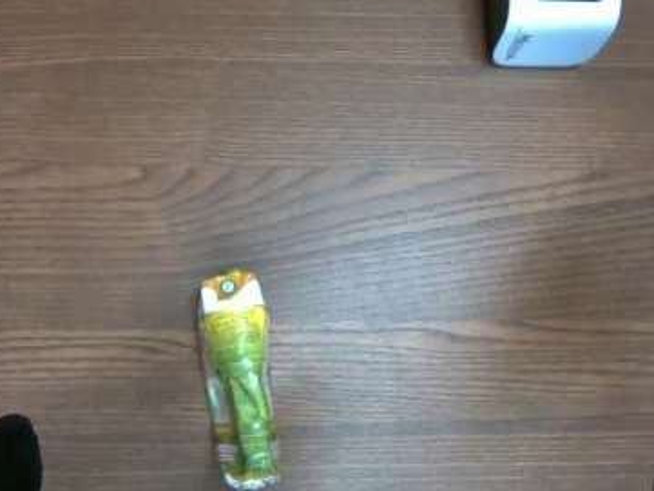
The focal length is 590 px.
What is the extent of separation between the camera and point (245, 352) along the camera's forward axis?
37.4 centimetres

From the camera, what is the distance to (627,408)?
45.4cm

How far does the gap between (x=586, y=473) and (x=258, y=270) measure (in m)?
0.292

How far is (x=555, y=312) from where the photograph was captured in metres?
0.462

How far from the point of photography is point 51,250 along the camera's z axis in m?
0.428

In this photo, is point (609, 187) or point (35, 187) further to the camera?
point (609, 187)

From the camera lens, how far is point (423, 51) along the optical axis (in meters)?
0.492

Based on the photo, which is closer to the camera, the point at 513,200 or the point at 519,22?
the point at 519,22

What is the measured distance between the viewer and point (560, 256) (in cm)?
47.1

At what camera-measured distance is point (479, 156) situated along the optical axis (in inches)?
18.87

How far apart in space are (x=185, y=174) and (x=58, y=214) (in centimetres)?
9.6

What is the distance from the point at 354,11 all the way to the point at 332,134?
4.42 inches

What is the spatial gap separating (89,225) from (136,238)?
0.116 feet

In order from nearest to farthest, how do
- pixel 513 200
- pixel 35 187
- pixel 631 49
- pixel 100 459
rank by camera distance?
pixel 100 459
pixel 35 187
pixel 513 200
pixel 631 49

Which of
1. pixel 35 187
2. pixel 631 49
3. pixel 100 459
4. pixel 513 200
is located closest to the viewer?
pixel 100 459

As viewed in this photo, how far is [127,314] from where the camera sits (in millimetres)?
426

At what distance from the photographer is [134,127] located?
1.484 ft

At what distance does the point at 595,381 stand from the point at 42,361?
412 millimetres

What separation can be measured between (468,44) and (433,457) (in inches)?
13.25

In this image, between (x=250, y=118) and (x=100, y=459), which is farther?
(x=250, y=118)

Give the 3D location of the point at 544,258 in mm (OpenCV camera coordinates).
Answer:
(175, 10, 469)

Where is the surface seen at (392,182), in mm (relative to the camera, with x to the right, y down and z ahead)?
(52, -50, 467)

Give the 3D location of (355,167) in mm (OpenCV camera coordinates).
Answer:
(23, -62, 466)
